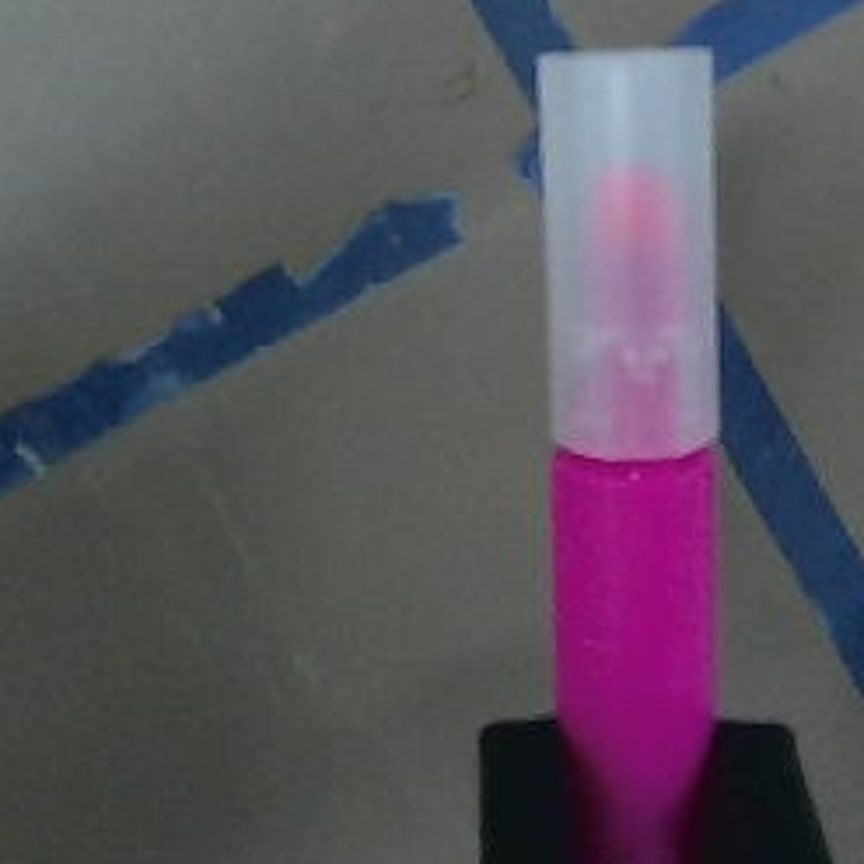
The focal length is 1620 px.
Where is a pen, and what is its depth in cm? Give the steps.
Position in the image: (620, 113)
Opposite edges: (553, 563), (714, 560)
Size in pixels = sqrt((714 - 553)^2 + (563 - 560)^2) = 161 px
Actual size ≈ 1.5 cm
Distance from the camera = focal length * actual size / size in pixels = 1620 * 1.5 / 161 = 15.1 cm
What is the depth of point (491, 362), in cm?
22.6
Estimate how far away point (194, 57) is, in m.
0.22
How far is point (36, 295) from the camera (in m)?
0.22
